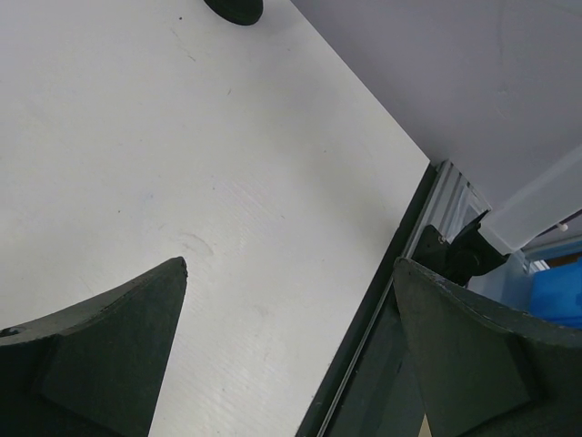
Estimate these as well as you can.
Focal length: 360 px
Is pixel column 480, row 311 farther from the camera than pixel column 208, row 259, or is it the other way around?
pixel column 208, row 259

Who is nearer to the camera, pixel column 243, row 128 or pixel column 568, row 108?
pixel column 243, row 128

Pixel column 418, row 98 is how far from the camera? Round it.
73cm

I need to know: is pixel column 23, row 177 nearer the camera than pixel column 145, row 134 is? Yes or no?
yes

